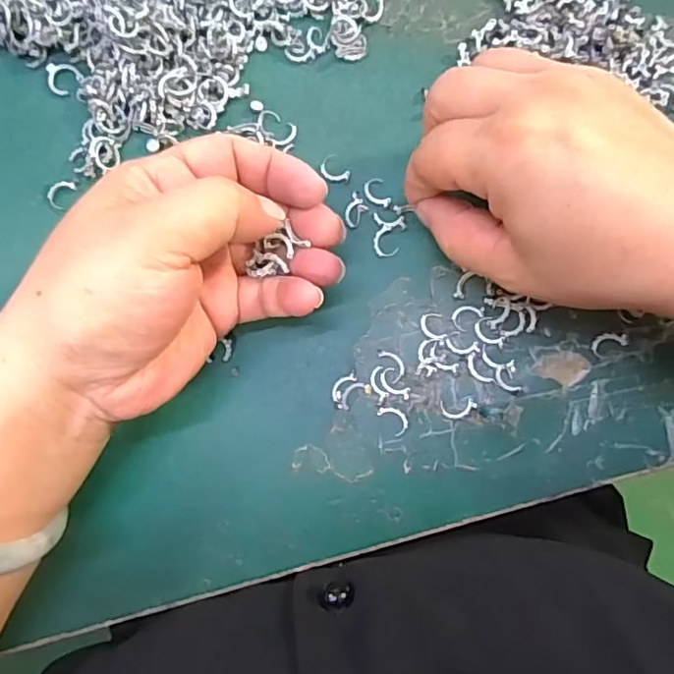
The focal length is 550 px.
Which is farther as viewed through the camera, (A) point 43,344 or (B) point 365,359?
(B) point 365,359

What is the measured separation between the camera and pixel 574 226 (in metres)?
0.17

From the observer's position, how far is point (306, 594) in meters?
0.20

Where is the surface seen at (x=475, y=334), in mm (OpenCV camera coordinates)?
(58, -1, 231)

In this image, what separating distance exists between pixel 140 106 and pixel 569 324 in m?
0.21

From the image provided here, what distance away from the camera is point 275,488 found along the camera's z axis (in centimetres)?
22.7

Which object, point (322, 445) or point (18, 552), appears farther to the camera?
point (322, 445)

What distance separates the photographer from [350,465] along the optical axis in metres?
0.23

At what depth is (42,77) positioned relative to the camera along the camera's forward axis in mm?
263

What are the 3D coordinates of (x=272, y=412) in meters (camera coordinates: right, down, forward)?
(-0.027, 0.032, 0.233)

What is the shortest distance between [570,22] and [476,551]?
0.752 feet

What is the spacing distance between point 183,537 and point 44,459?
0.237 feet

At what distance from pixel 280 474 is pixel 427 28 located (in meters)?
0.21

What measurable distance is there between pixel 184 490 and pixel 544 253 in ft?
0.55

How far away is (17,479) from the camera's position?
0.17m

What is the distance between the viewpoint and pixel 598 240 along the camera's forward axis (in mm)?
166

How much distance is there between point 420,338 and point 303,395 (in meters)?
0.06

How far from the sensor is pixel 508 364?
226mm

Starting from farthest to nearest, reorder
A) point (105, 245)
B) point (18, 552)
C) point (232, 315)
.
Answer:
1. point (232, 315)
2. point (18, 552)
3. point (105, 245)

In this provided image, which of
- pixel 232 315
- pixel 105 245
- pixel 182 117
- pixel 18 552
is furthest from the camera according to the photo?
pixel 182 117

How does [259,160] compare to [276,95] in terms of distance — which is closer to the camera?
[259,160]

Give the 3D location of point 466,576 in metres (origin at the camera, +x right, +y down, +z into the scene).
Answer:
(0.046, 0.085, 0.195)

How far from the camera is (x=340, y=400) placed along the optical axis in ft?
0.76
